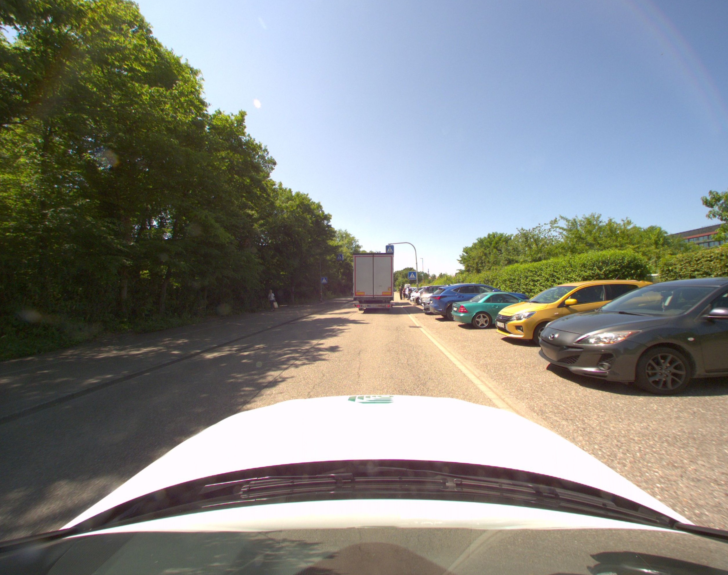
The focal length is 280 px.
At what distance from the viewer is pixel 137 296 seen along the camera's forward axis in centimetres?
1232

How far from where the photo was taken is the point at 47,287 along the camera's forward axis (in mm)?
8984

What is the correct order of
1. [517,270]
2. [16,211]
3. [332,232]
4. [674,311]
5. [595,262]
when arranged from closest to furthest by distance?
1. [674,311]
2. [16,211]
3. [595,262]
4. [517,270]
5. [332,232]

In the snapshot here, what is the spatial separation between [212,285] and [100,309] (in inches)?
207

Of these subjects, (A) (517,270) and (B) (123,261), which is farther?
(A) (517,270)

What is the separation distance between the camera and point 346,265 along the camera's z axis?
6360 cm

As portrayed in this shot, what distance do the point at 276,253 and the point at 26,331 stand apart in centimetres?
1741

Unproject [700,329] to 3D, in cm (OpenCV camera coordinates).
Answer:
(442, 54, 364)

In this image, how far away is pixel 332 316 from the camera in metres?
16.5

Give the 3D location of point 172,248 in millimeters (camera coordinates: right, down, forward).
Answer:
(-7714, -1562, 11452)

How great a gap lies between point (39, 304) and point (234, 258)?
27.3 ft

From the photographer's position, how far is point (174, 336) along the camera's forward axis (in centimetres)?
1009

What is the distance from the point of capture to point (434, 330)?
10.2 m

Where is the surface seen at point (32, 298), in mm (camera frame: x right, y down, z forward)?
(-10559, 363, 9071)

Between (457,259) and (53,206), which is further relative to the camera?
(457,259)

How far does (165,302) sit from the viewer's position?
13837mm

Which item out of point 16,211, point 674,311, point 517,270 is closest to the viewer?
point 674,311

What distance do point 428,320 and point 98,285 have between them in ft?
44.0

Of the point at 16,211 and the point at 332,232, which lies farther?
the point at 332,232

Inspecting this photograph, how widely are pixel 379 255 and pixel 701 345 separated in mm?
14351

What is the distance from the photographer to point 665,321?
3731 mm

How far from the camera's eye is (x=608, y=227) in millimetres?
15325

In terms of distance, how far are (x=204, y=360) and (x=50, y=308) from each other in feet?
21.2
